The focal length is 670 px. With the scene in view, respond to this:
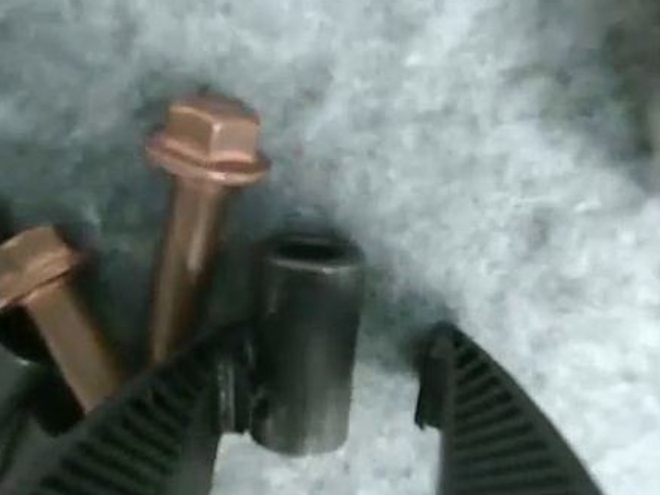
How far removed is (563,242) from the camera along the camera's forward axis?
0.115 m

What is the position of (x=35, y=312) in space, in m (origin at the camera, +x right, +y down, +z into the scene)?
(-0.049, 0.011, 0.110)

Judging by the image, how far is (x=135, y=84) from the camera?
0.364 ft

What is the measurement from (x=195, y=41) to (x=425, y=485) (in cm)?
9.0

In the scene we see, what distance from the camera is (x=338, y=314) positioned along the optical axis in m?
0.107

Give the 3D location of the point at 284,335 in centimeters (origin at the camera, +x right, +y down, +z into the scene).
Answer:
(-0.7, 1.4, 10.7)

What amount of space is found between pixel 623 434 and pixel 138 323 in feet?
0.291

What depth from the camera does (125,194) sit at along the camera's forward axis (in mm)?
116

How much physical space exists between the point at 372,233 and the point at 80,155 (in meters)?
0.052

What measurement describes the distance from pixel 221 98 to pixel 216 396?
0.160ft

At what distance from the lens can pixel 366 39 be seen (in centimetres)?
10.7

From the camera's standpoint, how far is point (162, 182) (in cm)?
11.5

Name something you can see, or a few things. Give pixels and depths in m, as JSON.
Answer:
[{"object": "hex-head bolt", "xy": [195, 224], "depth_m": 0.107}]

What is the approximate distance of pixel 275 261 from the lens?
10.5cm

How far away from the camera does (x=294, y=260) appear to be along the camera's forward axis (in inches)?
4.11
